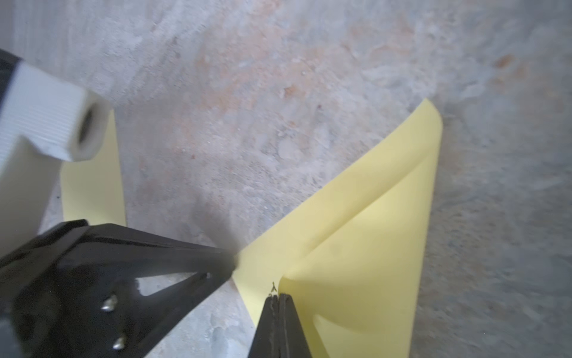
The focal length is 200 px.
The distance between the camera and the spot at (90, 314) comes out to 9.9 cm.
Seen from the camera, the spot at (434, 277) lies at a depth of 9.2 cm.
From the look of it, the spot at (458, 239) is 8.8 cm from the camera.
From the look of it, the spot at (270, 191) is 13.0 cm from the camera.
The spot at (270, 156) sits 13.0 cm from the camera.
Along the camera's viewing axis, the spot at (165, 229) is 17.6 cm out.
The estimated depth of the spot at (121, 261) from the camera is 10.3 cm.
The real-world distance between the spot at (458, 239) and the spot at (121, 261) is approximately 16.1 cm.
